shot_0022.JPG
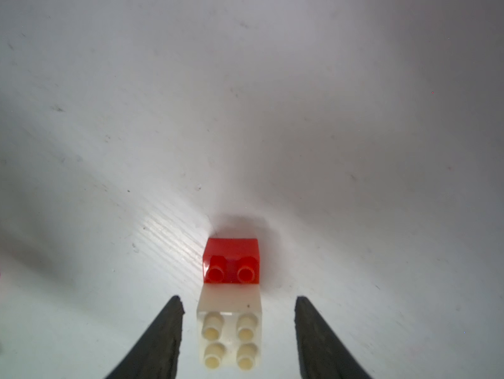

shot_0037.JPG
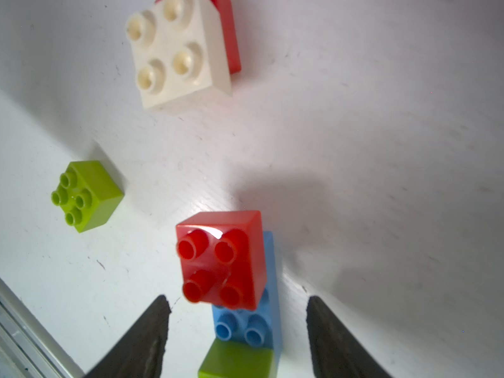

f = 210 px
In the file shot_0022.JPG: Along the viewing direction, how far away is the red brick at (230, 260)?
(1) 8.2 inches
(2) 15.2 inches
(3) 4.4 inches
(3)
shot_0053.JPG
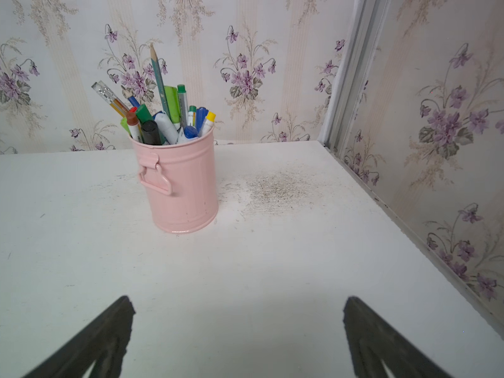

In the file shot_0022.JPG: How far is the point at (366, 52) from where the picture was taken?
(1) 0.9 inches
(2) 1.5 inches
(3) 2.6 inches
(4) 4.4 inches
(4)
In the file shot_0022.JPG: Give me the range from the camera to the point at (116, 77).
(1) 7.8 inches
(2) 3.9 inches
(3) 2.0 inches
(2)
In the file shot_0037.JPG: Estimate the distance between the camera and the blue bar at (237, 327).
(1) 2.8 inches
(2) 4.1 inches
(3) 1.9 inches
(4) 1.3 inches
(2)
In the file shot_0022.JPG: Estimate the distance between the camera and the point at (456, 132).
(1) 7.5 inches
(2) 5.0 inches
(2)
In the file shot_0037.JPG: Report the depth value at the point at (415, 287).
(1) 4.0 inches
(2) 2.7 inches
(1)
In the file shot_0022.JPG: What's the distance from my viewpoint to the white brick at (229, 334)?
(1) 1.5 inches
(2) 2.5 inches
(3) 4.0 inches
(3)
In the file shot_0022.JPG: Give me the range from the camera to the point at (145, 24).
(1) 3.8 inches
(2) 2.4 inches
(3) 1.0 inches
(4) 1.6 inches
(1)
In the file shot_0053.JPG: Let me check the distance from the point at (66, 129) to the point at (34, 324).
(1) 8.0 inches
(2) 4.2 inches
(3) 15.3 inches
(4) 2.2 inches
(3)
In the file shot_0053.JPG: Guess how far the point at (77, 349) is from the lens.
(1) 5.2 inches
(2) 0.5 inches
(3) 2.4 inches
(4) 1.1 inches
(3)
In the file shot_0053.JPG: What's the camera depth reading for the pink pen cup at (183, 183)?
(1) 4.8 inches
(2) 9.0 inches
(2)
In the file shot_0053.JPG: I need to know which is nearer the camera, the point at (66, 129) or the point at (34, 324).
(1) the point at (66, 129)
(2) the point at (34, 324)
(2)
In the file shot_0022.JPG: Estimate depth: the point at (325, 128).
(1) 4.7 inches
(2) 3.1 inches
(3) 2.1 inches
(1)
